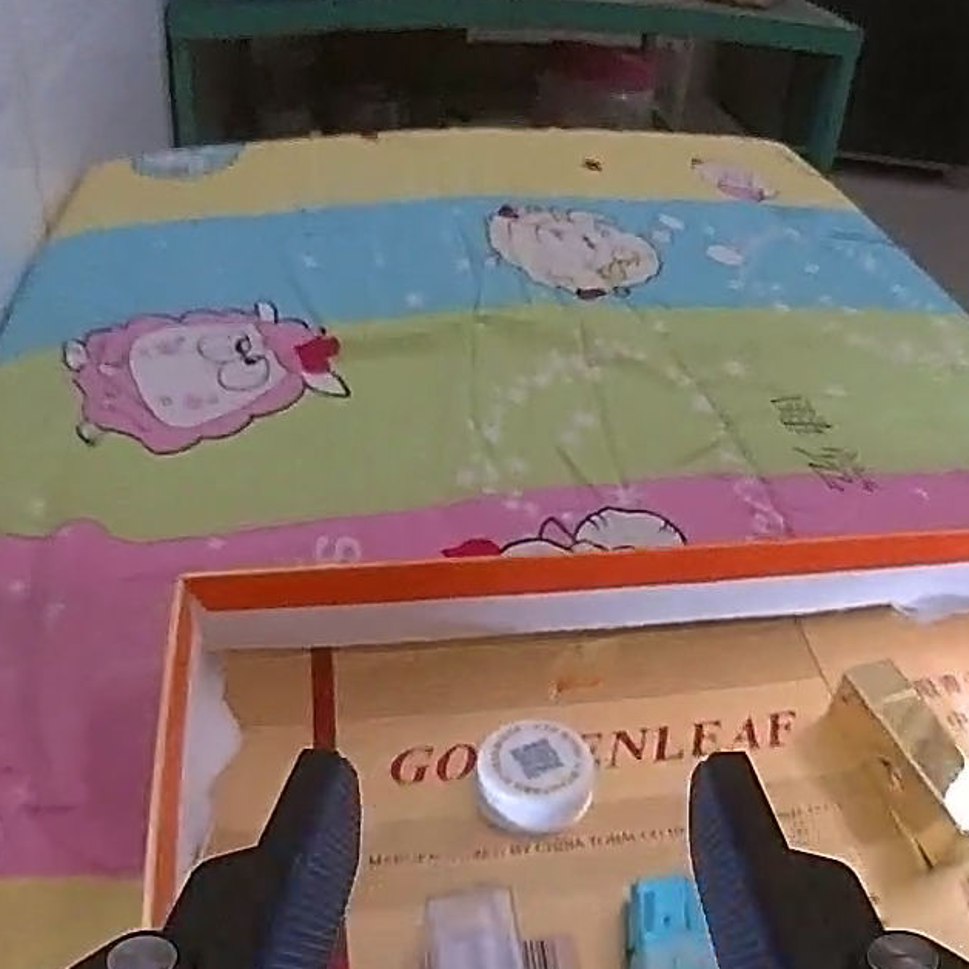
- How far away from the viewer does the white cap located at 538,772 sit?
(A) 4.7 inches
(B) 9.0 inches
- (B) 9.0 inches
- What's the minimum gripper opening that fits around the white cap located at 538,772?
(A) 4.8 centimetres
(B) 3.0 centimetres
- (B) 3.0 centimetres
